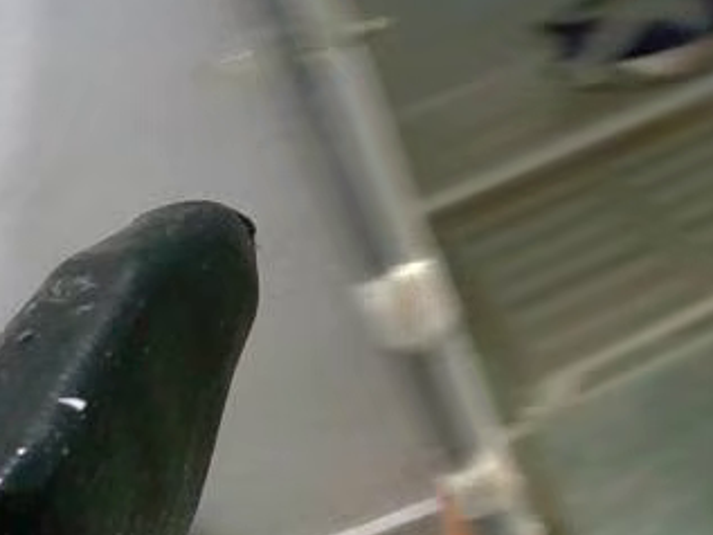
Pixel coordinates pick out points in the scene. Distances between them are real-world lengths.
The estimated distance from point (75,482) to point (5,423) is 0.6 centimeters.
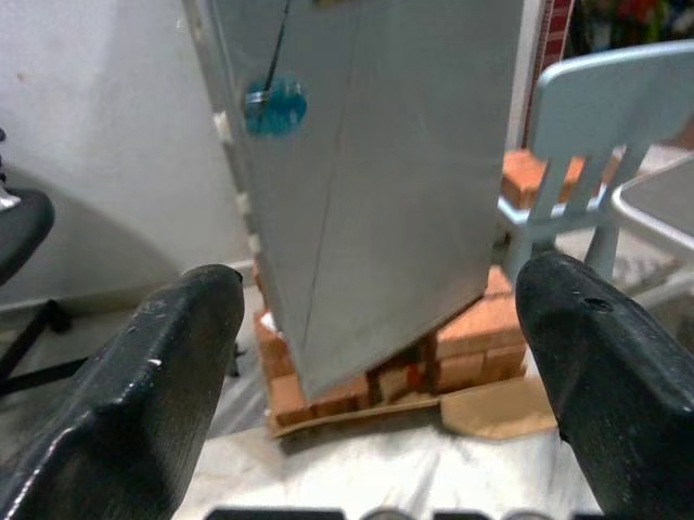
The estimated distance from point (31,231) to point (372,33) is 76.3 centimeters.
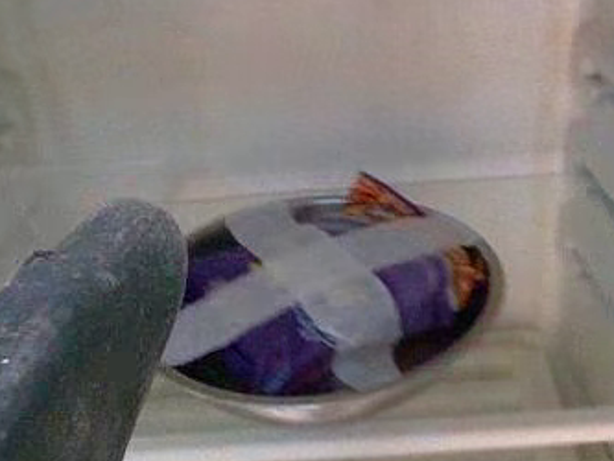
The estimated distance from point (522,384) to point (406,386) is 22.5 centimeters.
